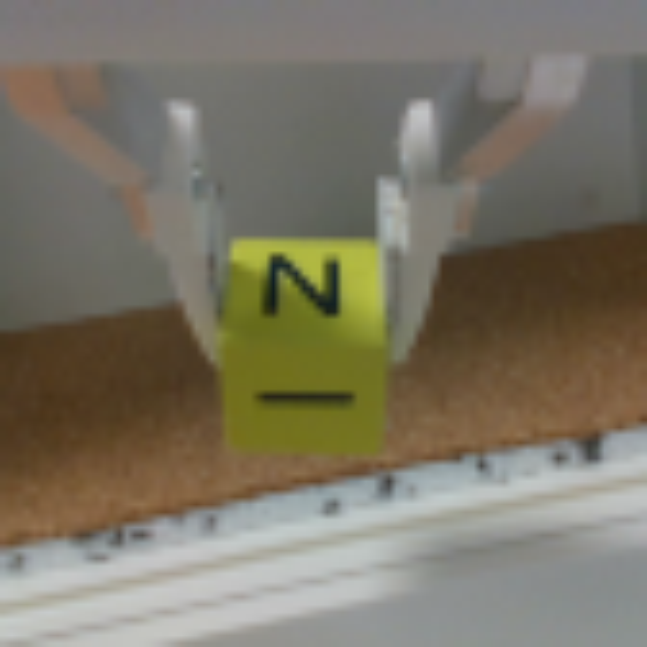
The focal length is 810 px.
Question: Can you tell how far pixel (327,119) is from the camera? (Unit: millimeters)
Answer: about 492 millimeters

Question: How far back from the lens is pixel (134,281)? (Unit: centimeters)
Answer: about 50.5 centimeters

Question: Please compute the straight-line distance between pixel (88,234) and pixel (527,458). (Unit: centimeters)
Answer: about 33.4 centimeters

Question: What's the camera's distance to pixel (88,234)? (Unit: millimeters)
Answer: about 493 millimeters

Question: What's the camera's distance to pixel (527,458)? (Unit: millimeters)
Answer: about 249 millimeters

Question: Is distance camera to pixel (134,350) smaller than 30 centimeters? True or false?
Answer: false

